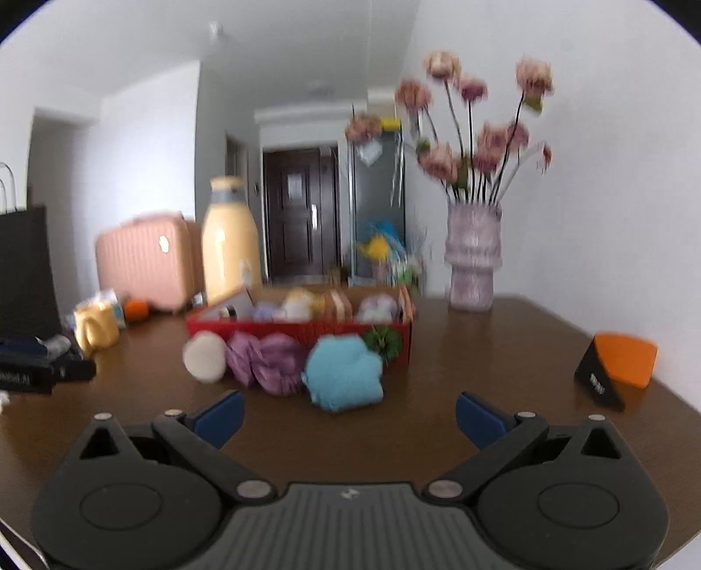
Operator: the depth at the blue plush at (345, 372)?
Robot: 34.3 centimeters
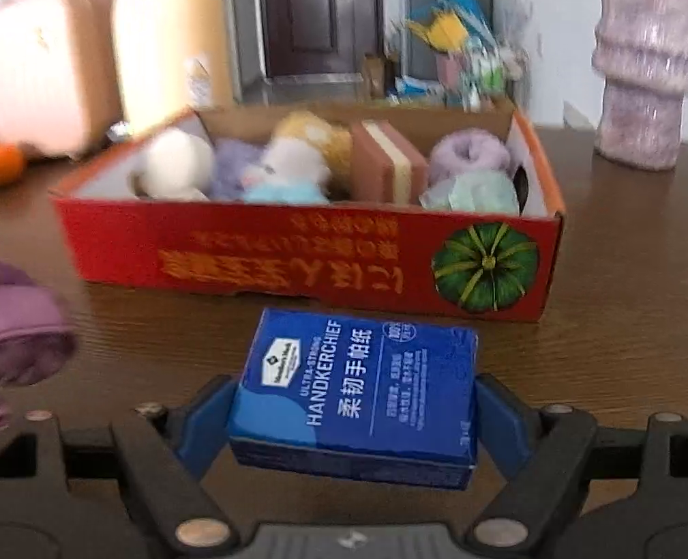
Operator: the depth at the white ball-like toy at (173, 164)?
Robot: 38.1 centimeters
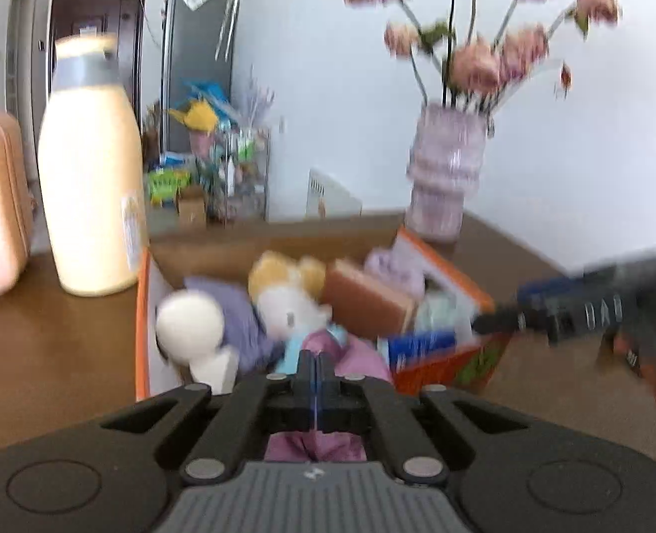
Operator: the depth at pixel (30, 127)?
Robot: 270.6 centimeters
